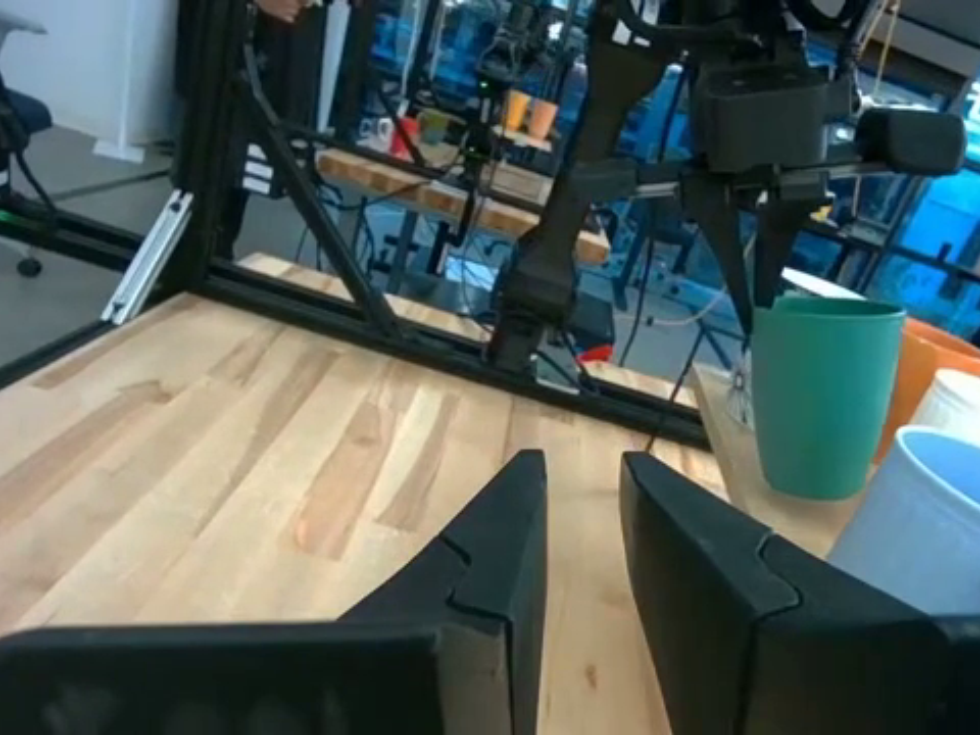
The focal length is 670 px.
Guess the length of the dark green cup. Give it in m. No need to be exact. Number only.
0.11
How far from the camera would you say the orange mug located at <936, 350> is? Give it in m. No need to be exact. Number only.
0.44
